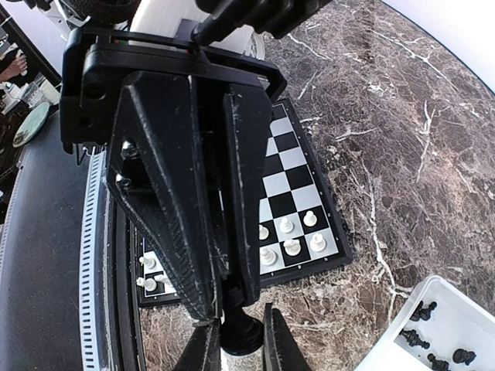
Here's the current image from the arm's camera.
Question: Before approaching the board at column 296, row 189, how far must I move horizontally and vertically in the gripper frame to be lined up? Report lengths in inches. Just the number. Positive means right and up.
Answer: (+2.8, -2.5)

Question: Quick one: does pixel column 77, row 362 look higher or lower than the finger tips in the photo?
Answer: lower

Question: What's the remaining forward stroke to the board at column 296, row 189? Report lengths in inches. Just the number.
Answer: 9.5

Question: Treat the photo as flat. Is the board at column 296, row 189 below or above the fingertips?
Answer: above

